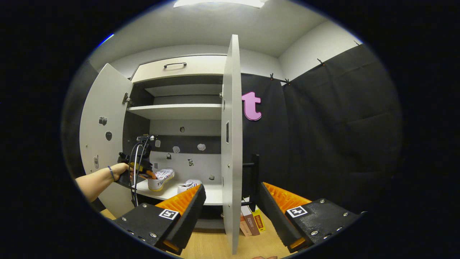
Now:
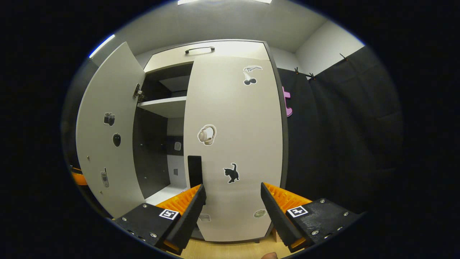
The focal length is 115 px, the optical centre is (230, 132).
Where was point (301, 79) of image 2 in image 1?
[275, 85]
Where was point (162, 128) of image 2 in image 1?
[145, 128]
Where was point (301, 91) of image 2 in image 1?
[272, 96]
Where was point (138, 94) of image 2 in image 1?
[127, 101]
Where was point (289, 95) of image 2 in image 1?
[259, 101]
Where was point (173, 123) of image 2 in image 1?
[155, 124]
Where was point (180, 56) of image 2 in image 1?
[159, 70]
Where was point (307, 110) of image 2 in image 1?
[277, 114]
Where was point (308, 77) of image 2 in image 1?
[283, 83]
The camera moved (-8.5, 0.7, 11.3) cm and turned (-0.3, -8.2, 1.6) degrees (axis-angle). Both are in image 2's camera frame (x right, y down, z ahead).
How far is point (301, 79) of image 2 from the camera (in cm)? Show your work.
Same point in image 1: (275, 85)
Lens distortion: too large to triangulate
Depth by eye ≈ 81.2 cm
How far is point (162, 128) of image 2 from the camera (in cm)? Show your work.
Same point in image 1: (145, 128)
Lens distortion: too large to triangulate
Depth by eye ≈ 53.7 cm
